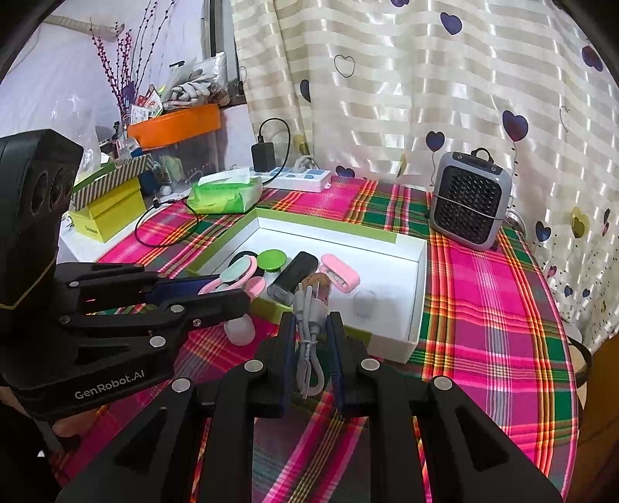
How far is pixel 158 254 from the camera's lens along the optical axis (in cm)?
32.8

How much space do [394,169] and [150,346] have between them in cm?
53.4

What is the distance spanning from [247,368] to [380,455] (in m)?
0.053

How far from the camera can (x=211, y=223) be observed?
389 millimetres

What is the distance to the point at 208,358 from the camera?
193 millimetres

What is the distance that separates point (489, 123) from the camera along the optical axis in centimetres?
31.4

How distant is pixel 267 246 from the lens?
32.2 centimetres

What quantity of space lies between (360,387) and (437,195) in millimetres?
324

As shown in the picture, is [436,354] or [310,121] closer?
[436,354]

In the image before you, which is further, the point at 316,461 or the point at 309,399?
the point at 309,399

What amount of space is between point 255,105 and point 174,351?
0.593 meters

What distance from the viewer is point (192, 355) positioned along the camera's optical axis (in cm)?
19.4

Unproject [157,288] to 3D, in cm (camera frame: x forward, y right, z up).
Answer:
(12.3, -9.1, -1.8)

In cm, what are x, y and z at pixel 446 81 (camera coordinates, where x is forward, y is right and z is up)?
(29.0, 25.5, 32.8)

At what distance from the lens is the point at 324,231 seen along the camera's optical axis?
315 millimetres

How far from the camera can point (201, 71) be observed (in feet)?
1.458

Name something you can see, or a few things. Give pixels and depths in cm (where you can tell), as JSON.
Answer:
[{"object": "white cap", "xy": [240, 329], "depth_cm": 19.9}, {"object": "coiled white USB cable", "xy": [308, 337]}]

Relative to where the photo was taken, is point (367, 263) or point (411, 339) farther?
point (367, 263)
